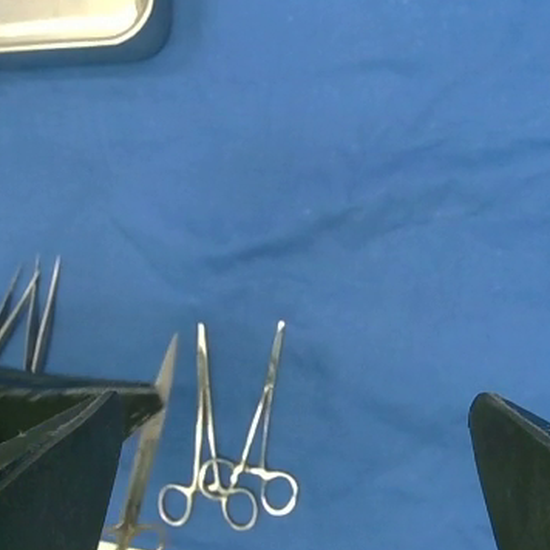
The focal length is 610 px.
<question>What is the current distance between the fingertips and the soft blue cloth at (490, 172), in mm? Tell me briefly.</question>
<answer>Estimated at 275 mm.</answer>
